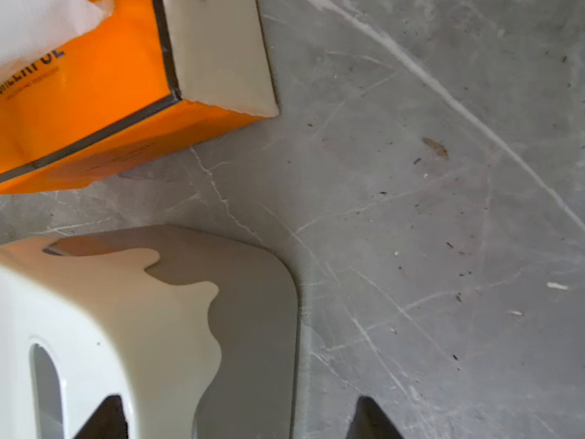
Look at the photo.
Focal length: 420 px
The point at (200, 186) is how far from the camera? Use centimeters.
It's about 24.7 centimeters away.
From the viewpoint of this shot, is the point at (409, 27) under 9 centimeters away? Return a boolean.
false
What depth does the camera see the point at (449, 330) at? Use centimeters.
It's roughly 19.7 centimeters from the lens.
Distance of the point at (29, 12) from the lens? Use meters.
Maybe 0.132 meters.
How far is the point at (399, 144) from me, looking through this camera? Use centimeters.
The camera is 19.7 centimeters from the point at (399, 144).
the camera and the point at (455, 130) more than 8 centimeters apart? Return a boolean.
true
